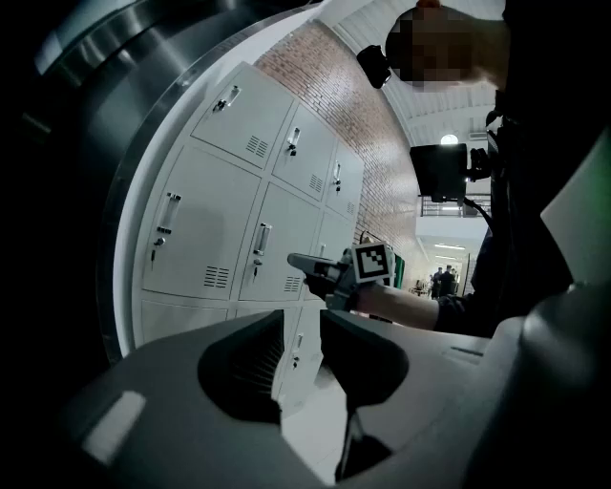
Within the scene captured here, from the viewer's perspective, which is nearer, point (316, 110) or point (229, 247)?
point (229, 247)

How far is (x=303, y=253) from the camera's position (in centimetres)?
59.5

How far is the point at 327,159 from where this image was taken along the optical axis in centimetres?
64.8

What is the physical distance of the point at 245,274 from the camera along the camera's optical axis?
17.51 inches

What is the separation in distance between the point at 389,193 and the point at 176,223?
2957 mm

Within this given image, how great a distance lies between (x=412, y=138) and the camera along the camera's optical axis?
3610 millimetres

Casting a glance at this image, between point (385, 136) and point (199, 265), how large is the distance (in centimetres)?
347.4

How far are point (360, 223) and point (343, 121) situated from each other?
1.258 meters

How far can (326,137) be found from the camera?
2.061ft

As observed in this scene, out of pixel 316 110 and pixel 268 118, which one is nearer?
pixel 268 118

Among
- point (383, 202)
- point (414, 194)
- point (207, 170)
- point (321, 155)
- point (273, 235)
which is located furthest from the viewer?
point (414, 194)

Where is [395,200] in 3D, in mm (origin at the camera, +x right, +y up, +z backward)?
(1858, 895, -2644)

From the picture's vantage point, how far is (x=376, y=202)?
6.574ft

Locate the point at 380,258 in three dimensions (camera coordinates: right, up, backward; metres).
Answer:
(0.121, -0.025, -0.218)

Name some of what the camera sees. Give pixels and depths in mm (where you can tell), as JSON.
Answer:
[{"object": "hall stand people", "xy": [443, 281]}, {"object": "lockers", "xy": [271, 238], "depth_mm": 496}]

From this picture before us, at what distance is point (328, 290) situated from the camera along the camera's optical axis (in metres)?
0.260

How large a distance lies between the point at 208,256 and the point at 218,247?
1.46 inches

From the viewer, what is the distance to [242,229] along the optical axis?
427 millimetres
